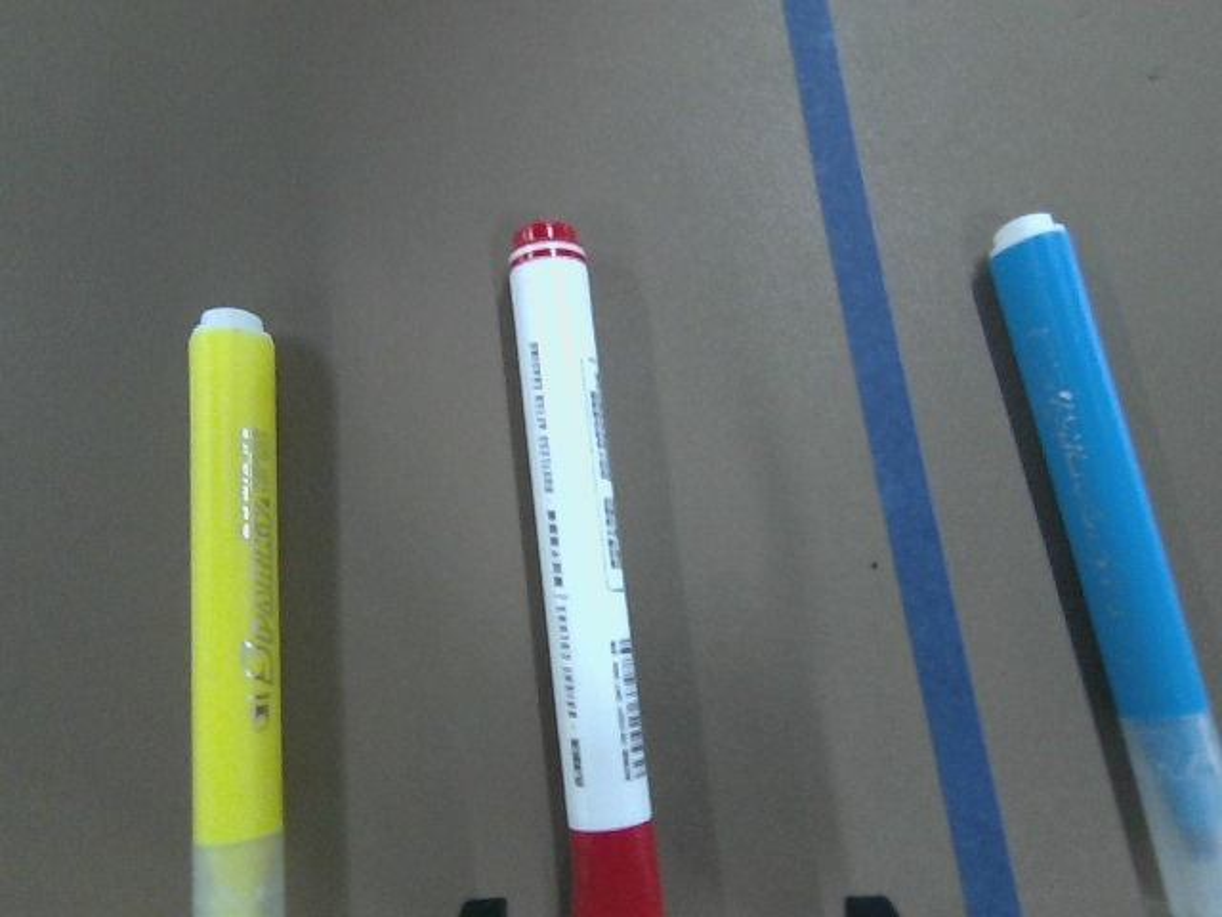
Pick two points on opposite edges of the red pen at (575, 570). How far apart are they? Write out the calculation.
Physical span ~ 1.5 cm
Edges: (541, 574), (621, 566)
Span in the image = sqrt((621 - 541)**2 + (574 - 566)**2) = 80 px
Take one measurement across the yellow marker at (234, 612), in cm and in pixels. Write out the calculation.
Physical span ~ 1.6 cm
Edges: (190, 613), (279, 611)
Span in the image = sqrt((279 - 190)**2 + (613 - 611)**2) = 89 px
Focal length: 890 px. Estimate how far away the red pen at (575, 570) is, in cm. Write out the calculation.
Depth = focal length * physical span / span in the image = 890 * 1.5 / 80 = 16.7 cm
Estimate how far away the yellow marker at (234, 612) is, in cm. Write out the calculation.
Depth = focal length * physical span / span in the image = 890 * 1.6 / 89 = 16.0 cm
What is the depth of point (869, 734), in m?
0.169
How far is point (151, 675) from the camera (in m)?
0.170
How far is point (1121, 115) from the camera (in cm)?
19.3
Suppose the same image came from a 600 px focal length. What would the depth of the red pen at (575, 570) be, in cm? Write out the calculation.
Depth = focal length * physical span / span in the image = 600 * 1.5 / 80 = 11.2 cm
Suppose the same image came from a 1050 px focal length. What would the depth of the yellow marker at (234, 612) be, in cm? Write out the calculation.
Depth = focal length * physical span / span in the image = 1050 * 1.6 / 89 = 18.9 cm
